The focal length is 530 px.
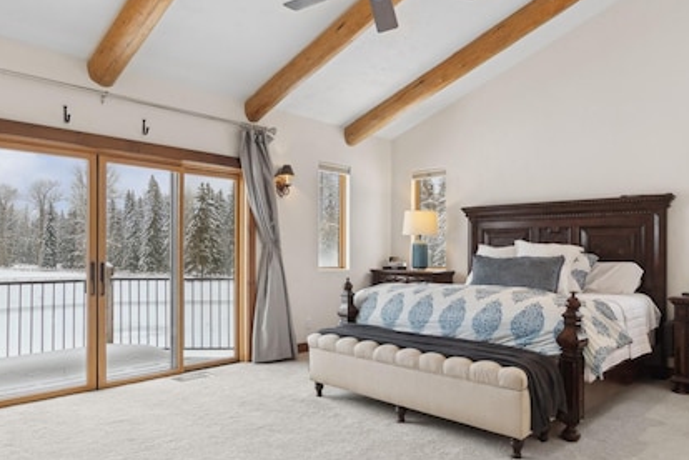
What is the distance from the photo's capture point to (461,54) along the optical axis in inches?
222

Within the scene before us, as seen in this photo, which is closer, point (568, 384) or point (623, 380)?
point (568, 384)

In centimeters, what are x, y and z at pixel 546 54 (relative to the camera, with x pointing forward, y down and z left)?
(597, -194, -224)

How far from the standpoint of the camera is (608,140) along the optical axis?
216 inches

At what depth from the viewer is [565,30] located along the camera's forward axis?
18.9 feet

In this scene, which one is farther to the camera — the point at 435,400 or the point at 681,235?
the point at 681,235

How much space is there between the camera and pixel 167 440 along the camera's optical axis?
325 centimetres

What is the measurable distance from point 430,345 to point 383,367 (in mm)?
371

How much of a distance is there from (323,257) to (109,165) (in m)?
2.75

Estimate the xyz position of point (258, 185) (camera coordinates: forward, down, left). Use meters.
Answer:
(5.56, -0.46, 0.90)

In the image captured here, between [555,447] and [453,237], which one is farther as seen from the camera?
[453,237]

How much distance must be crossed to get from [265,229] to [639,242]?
12.2 ft

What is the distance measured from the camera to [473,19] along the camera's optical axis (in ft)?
17.0

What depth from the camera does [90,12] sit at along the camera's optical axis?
157 inches

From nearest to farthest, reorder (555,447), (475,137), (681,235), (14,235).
(555,447) < (14,235) < (681,235) < (475,137)

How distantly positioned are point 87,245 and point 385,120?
3.62m

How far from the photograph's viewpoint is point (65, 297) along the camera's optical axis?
472 centimetres

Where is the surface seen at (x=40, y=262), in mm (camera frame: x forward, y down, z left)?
(4348, 273, 2516)

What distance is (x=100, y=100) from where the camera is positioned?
4583 millimetres

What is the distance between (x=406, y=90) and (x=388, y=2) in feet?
9.59

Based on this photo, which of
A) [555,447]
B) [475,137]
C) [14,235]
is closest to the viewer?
[555,447]

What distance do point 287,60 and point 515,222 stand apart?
9.96ft

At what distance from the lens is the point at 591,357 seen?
3.38 metres
